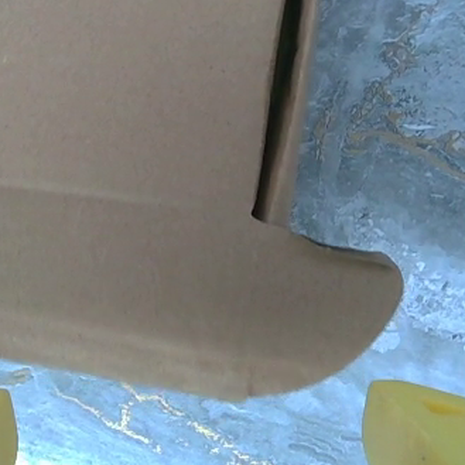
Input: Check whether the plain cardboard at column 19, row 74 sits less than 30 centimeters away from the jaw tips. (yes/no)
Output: Yes
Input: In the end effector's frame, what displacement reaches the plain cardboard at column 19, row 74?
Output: Left 5.9 centimeters; up 2.9 centimeters; forward 12.7 centimeters
